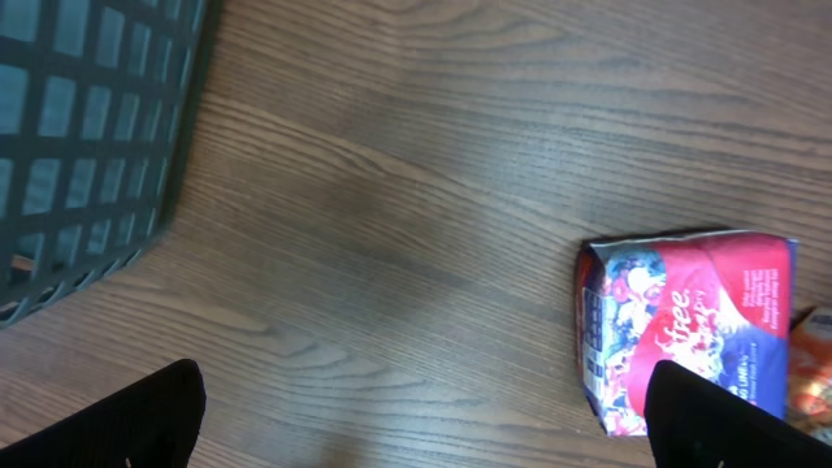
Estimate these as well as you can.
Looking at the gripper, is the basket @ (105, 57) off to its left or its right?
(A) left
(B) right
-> A
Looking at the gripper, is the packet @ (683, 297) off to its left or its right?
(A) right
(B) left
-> A
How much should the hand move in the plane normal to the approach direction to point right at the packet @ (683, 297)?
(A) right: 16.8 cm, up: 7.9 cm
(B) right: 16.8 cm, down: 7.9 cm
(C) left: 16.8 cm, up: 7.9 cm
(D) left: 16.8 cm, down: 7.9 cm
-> B
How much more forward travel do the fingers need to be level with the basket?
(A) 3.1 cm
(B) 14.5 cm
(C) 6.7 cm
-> B
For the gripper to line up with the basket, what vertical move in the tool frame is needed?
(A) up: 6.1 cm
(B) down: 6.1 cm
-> A
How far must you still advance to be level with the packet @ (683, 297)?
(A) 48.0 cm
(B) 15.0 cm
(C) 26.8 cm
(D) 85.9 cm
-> B
